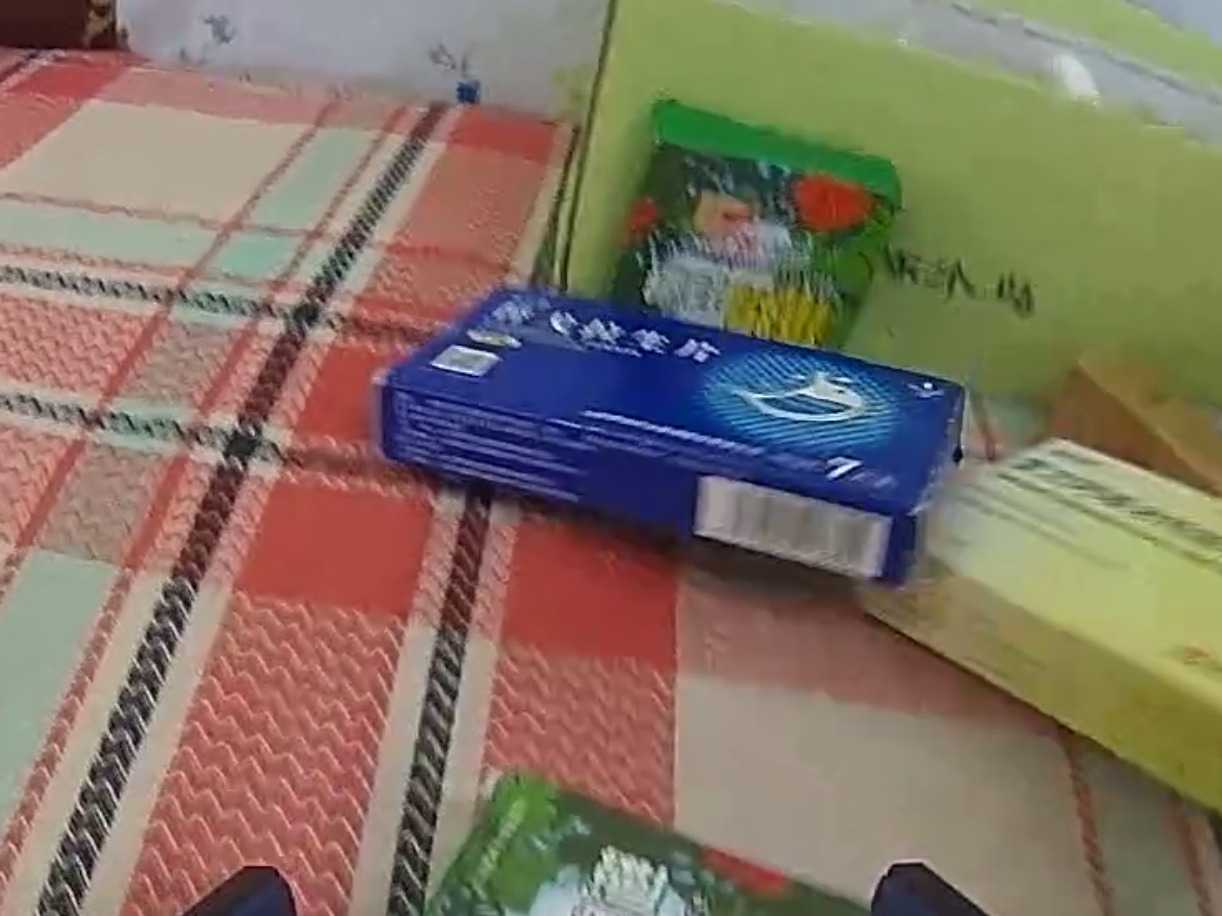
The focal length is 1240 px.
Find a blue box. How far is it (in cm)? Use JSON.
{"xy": [797, 454], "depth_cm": 23.0}
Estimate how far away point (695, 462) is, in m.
0.23
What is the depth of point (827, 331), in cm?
28.9
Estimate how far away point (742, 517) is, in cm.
23.1
